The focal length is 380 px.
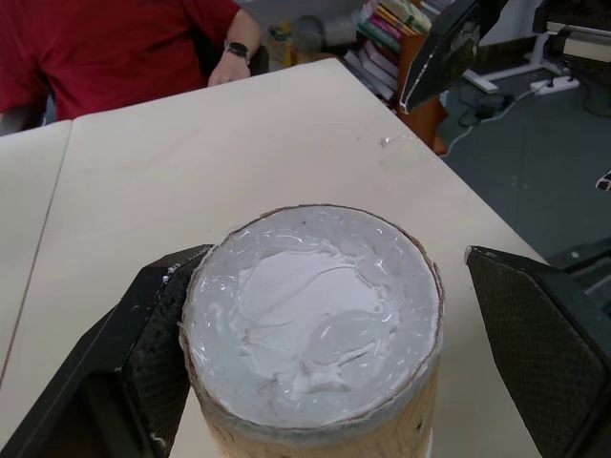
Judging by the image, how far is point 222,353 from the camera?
0.218 feet

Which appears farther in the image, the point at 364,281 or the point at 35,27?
the point at 35,27

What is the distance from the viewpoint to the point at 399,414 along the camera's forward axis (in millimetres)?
63

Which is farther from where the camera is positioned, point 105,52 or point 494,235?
point 105,52

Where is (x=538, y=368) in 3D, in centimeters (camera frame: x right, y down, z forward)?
(4.3, 2.6, 6.9)

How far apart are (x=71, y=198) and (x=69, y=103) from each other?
0.571 m

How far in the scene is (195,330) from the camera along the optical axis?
0.068 metres

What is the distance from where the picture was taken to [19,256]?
322 mm

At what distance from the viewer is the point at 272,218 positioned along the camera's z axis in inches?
3.40

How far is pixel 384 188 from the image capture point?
13.28 inches

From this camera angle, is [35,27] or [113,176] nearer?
[113,176]

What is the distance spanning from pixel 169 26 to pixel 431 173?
0.726 metres

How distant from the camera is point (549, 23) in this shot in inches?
6.39

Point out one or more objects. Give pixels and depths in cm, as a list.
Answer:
- cup [311,315]: 7.2 cm

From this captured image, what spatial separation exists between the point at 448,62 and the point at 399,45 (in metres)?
1.006

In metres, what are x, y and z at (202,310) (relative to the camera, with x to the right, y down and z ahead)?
(-0.019, 0.015, 0.071)

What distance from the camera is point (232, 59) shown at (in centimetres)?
78.0

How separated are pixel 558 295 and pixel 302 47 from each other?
4.336 ft
